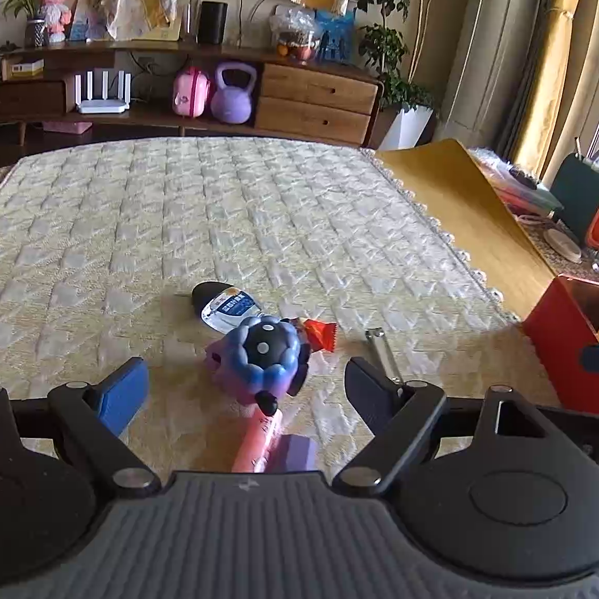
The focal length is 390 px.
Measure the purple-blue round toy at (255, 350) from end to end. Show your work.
Real span ≈ 5.0 cm
Opposite edges: (234, 396), (272, 316)
Span in pixels = sqrt((272 - 234)^2 + (396 - 316)^2) = 89 px
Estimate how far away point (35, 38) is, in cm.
132.5
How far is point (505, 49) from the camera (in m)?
1.21
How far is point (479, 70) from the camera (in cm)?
133.4
